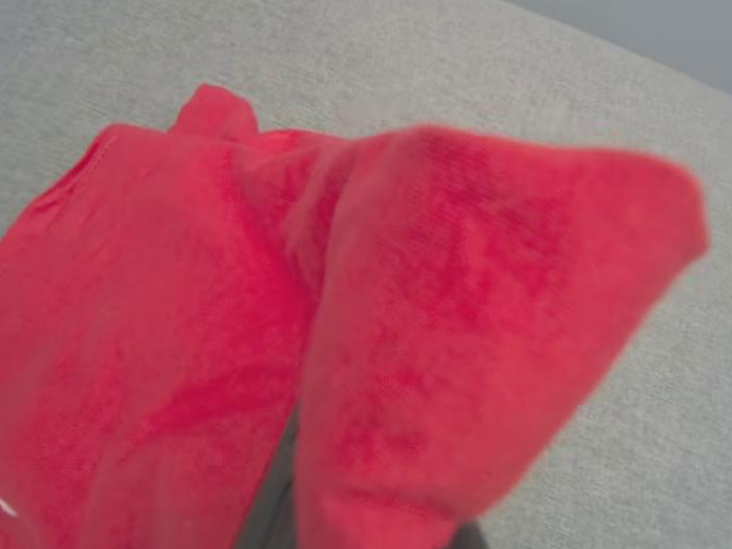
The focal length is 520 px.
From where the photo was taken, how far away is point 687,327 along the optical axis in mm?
256

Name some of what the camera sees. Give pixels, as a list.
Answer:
- garment [173,354]

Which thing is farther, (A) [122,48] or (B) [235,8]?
(B) [235,8]

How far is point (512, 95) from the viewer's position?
298mm

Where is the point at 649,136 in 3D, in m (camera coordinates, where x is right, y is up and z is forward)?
(0.162, 0.079, 0.307)

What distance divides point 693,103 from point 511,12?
0.421 feet

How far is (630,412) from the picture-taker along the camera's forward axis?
9.07 inches

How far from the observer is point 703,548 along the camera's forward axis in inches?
8.43

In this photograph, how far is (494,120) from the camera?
0.286m

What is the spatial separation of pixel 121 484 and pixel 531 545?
0.517 feet

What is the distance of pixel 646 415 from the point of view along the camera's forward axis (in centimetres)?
23.1

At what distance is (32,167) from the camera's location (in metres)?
0.219

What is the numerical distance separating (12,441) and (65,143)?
141mm

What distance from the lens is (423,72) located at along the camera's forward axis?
0.953 ft

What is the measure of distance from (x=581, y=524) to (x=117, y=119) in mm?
267

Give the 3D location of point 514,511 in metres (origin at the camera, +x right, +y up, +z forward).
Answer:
(0.059, -0.095, 0.203)
